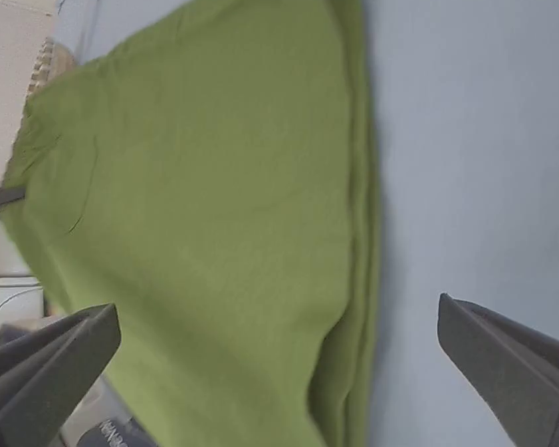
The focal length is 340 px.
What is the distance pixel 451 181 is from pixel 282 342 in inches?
3.70

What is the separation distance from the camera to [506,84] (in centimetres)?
9.0

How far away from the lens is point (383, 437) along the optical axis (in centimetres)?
12.7

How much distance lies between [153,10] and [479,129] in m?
0.327

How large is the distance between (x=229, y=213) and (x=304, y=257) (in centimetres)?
5.1

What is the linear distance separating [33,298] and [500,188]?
420.0 cm

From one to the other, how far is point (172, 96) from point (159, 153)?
0.133 ft

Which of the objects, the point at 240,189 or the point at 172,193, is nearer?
the point at 240,189

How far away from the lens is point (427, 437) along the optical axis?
0.114m

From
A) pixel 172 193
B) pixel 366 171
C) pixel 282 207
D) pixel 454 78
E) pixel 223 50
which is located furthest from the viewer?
pixel 172 193

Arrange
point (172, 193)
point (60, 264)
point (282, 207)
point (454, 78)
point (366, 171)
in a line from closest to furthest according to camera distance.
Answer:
point (454, 78), point (366, 171), point (282, 207), point (172, 193), point (60, 264)

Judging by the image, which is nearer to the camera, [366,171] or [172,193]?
[366,171]

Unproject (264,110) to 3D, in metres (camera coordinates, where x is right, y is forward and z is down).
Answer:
(-0.007, 0.158, -0.054)

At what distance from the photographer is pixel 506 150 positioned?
93 millimetres

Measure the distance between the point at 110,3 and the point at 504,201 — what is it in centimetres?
56.7

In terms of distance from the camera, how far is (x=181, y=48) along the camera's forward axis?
21.0 cm

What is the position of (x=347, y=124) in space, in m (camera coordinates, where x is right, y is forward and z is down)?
(0.027, 0.131, -0.038)

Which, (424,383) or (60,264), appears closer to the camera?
(424,383)

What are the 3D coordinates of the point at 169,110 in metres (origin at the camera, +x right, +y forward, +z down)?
(-0.074, 0.215, -0.074)

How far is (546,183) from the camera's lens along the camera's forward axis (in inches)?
3.37

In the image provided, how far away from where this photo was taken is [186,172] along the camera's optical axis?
0.200 m

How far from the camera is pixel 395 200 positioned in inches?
4.83

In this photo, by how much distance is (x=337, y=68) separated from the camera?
132 millimetres
